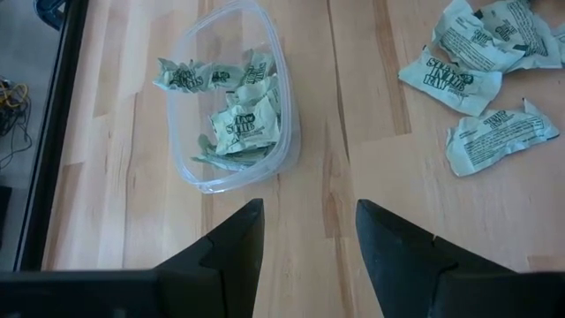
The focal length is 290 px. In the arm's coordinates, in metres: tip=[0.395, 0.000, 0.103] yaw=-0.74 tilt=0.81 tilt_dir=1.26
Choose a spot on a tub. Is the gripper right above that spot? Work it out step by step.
Tub: pixel (235, 115)
Going straight down, the gripper lands at: (357, 237)
Gap right in the image ≈ -0.064 m
Gap up in the image ≈ 0.079 m
Image right, in the arm's axes = (cos(yaw), sin(yaw)) = (cos(-0.74), sin(-0.74)) = (0.738, -0.674)
Image up, in the arm's axes = (-sin(yaw), cos(yaw)) = (0.674, 0.738)
Move = gap right × image right + gap up × image up = -0.064 × (0.738, -0.674) + 0.079 × (0.674, 0.738) = (0.006, 0.101) m
Goal = tip + move = (0.395, 0.000) + (0.006, 0.101) = (0.401, 0.101) m
Distance to move = √(0.006² + 0.101²) = 0.101 m
Lined up (within 0.02 m)? 0.101 ≥ 0.02, so no
